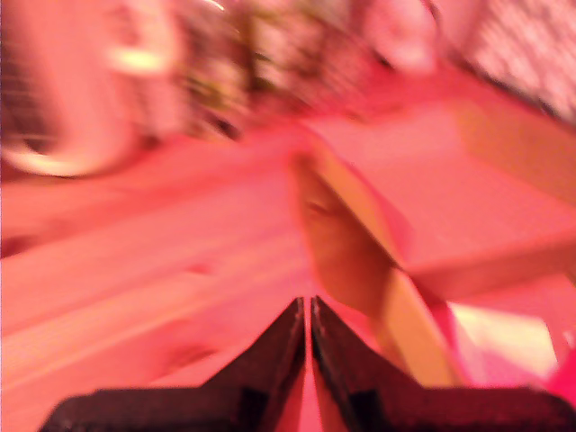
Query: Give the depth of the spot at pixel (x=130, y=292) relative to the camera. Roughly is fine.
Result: 360 mm
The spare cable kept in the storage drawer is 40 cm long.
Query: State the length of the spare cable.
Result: The spare cable is 40 cm long.
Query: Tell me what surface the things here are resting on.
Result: They are resting on a wooden surface with visible knots.
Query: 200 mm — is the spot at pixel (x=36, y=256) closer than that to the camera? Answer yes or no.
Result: No
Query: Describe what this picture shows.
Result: Under a strong red light, a blurry view from above dark gripper fingers shows an open cardboard box on a wooden surface, with other indistinct items in the background.
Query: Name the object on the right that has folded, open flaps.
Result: A cardboard box
